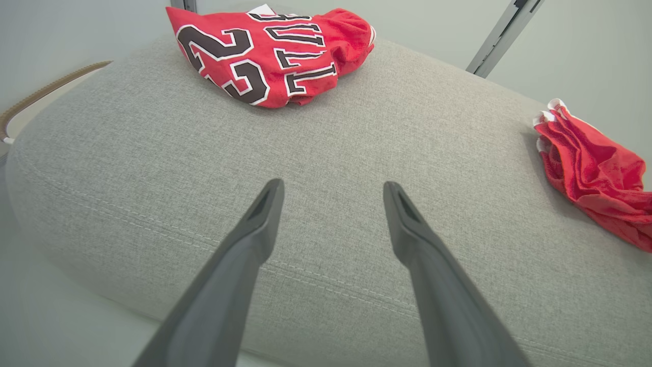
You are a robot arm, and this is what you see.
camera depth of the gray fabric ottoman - 7.6 inches.
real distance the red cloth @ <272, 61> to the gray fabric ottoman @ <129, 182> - 6.3 inches.
